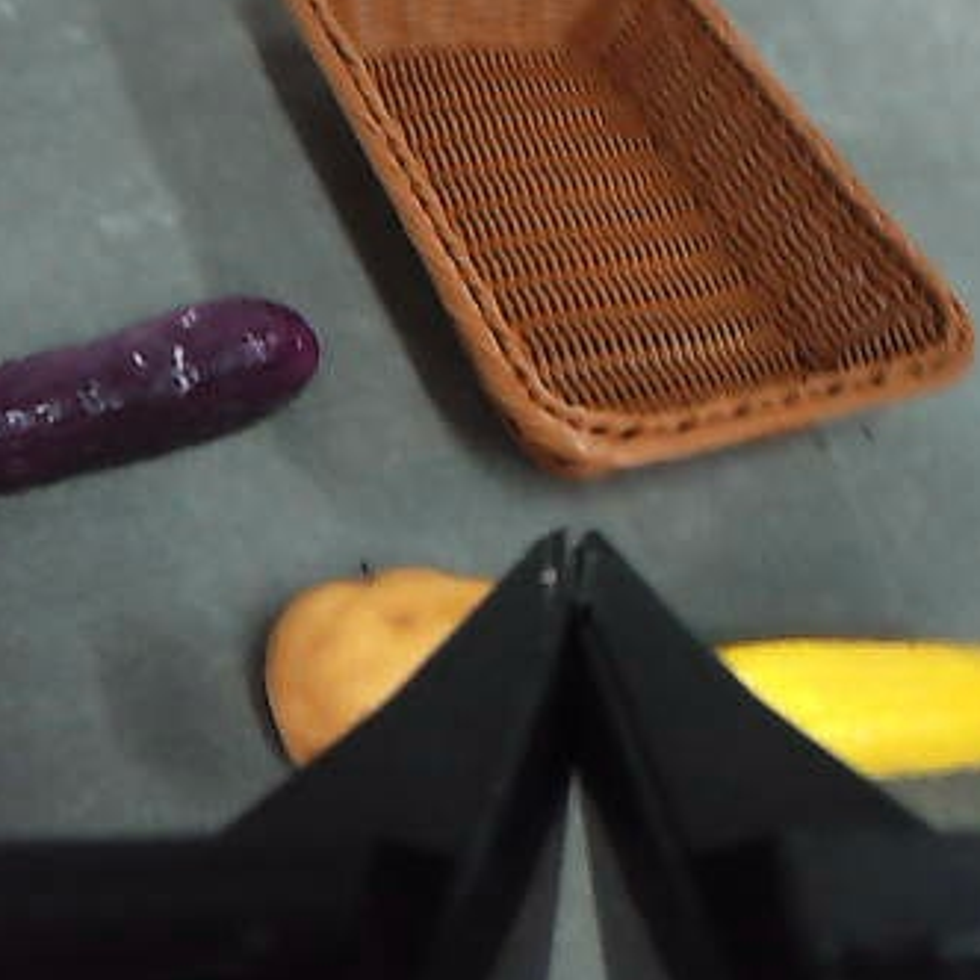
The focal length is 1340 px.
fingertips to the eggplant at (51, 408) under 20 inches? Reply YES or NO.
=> YES
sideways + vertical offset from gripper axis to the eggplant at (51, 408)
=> left 6.0 inches and down 3.7 inches
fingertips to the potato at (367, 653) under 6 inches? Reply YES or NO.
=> NO
